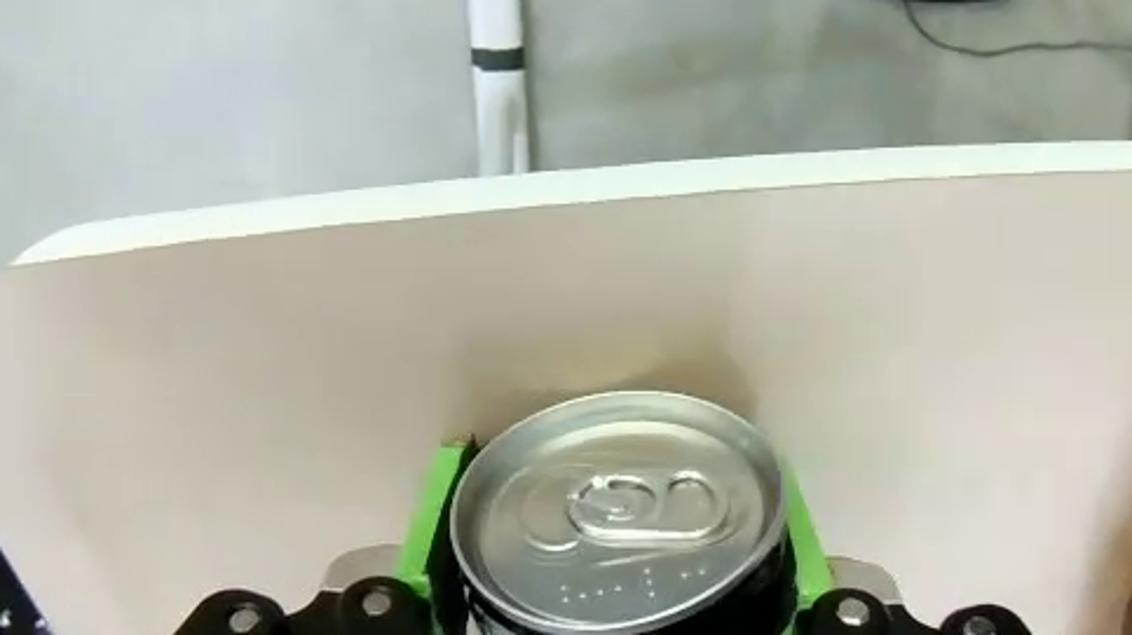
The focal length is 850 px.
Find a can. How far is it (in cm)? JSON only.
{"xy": [617, 530], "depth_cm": 12.5}
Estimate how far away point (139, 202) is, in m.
1.088
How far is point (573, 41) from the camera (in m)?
1.030
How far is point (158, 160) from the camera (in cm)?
106.2
